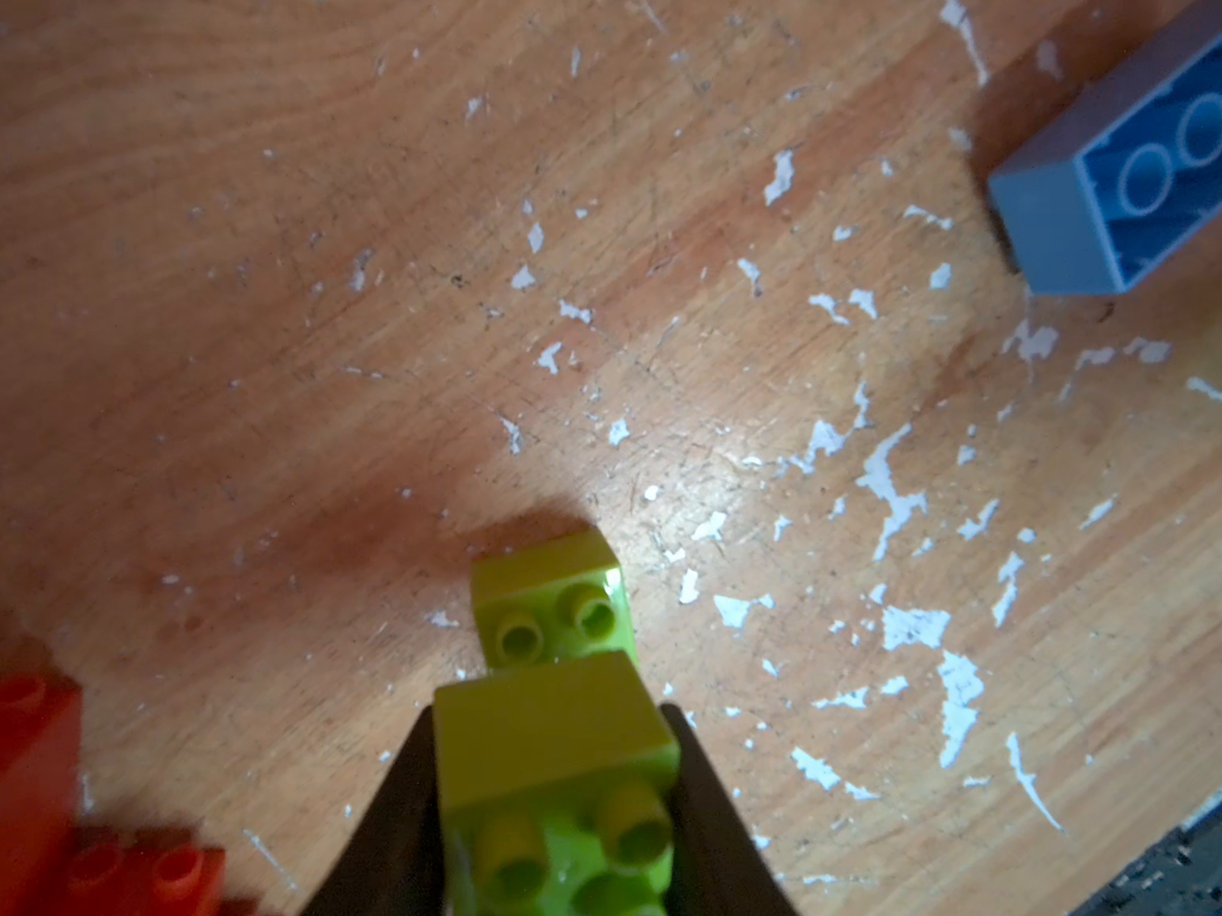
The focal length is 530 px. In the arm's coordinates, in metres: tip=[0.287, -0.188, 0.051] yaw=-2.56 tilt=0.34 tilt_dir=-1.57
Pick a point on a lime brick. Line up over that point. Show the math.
Lime brick: at (568, 822)
Spot straight below the gripper: (553, 734)
Offset right in the picture ≈ -0.003 m
Offset up in the picture ≈ 0.009 m (as if seen from straight overhead; perspective puts the point's pixel below the landing spot)
Picture right, in the arm's axes = (cos(yaw), sin(yaw)) = (cos(-2.56), sin(-2.56)) = (-0.836, -0.549)
Picture up, in the arm's axes = (-sin(yaw), cos(yaw)) = (0.549, -0.836)
Move = offset right · picture right + offset up · picture up = -0.003 · (-0.836, -0.549) + 0.009 · (0.549, -0.836) = (0.007, -0.006) m
Target = tip + move = (0.287, -0.188) + (0.007, -0.006) = (0.294, -0.194) m
Distance to move = √(0.007² + (-0.006)²) = 0.009 m
Already lined up (within 0.02 m)? 0.009 < 0.02, so yes
